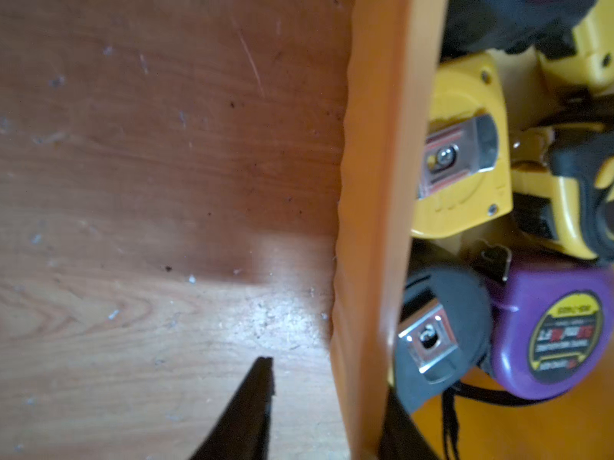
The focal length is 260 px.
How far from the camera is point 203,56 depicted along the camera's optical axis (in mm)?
88

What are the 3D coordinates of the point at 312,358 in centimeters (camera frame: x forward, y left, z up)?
(13.6, -0.3, -6.3)

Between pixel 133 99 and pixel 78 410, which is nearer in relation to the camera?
pixel 133 99

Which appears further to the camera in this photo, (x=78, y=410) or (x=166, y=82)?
(x=78, y=410)

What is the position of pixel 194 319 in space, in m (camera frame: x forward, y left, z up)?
(0.116, 0.050, -0.037)

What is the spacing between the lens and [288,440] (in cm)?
14.9

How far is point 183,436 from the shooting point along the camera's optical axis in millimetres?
133

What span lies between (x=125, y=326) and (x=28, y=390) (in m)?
0.047

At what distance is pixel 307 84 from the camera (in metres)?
0.097

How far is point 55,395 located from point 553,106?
0.254 meters

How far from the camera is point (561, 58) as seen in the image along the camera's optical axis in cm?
10.0

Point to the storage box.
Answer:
[373, 198]

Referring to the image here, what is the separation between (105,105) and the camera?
0.086 m

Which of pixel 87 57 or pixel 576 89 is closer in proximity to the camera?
pixel 87 57

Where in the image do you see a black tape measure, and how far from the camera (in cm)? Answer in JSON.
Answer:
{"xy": [441, 311], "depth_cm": 9.7}

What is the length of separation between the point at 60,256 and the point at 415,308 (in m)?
0.133

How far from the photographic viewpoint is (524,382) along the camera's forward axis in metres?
0.116

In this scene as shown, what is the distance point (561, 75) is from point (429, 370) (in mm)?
126

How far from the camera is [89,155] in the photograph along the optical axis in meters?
0.089
